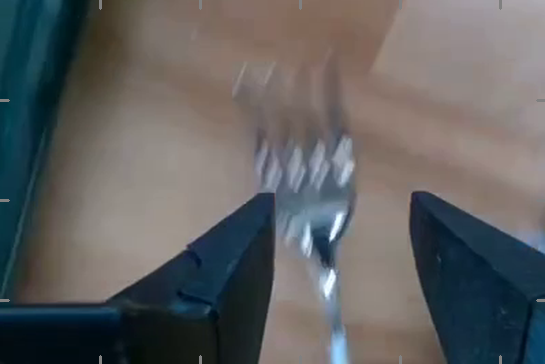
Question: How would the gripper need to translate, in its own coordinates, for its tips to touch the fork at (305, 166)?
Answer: The fingertips need to go 1.1 cm left, 0.3 cm up and 1.8 cm forward.

